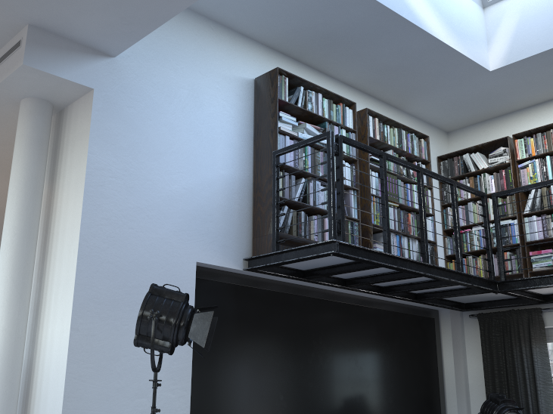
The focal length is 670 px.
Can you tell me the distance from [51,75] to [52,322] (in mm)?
1665

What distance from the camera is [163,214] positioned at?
16.0ft

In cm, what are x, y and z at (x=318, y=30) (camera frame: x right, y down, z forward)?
(36, -154, 582)

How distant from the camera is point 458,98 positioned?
713 centimetres

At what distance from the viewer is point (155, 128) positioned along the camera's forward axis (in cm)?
499

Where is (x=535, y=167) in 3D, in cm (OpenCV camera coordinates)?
(260, -40, 688)

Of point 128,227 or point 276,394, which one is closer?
point 128,227

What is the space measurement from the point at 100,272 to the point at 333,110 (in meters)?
2.76

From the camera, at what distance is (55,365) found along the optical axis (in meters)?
4.24

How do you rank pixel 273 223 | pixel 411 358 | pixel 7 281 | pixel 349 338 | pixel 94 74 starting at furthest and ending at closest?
pixel 411 358 > pixel 349 338 > pixel 273 223 > pixel 94 74 > pixel 7 281

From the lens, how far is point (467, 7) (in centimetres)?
651

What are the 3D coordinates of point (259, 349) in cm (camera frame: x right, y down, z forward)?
(-14, 114, 544)

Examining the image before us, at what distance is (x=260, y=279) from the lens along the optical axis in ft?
18.3

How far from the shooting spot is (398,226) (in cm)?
644

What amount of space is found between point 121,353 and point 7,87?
6.67 feet

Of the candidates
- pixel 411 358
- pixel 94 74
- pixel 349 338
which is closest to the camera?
pixel 94 74

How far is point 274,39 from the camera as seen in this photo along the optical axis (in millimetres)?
5959

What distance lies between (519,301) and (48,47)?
16.8 feet

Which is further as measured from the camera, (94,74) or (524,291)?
(524,291)

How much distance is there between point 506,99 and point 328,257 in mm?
3200

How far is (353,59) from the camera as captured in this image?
6312 millimetres

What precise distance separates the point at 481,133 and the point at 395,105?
1.14 metres

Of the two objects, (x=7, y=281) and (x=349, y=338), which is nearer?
(x=7, y=281)
